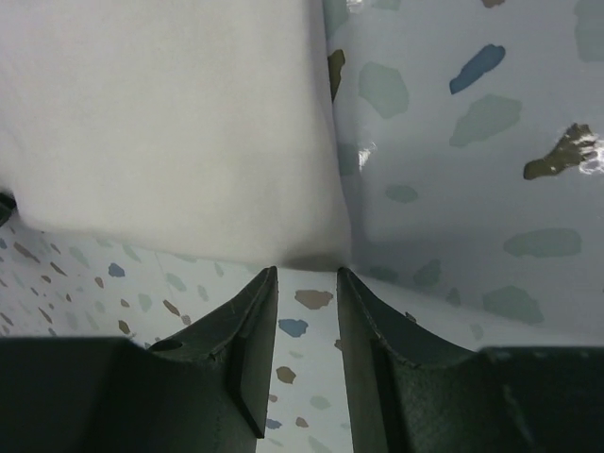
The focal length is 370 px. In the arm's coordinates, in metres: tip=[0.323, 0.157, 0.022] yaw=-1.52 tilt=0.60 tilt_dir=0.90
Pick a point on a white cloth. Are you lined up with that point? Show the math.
White cloth: at (166, 126)
Where the gripper would land if it went straight down: (313, 269)
Offset right in the image ≈ -0.059 m
Offset up in the image ≈ 0.054 m
Image right, in the arm's axes = (cos(yaw), sin(yaw)) = (cos(-1.52), sin(-1.52)) = (0.051, -0.999)
Image up, in the arm's axes = (-sin(yaw), cos(yaw)) = (0.999, 0.051)
Move = offset right * image right + offset up * image up = -0.059 * (0.051, -0.999) + 0.054 * (0.999, 0.051) = (0.051, 0.062) m
Goal = tip + move = (0.323, 0.157) + (0.051, 0.062) = (0.374, 0.219) m
Length of the move = sqrt(0.051^2 + 0.062^2) = 0.080 m
Lined up (within 0.02 m)? 0.080 >= 0.02, so no
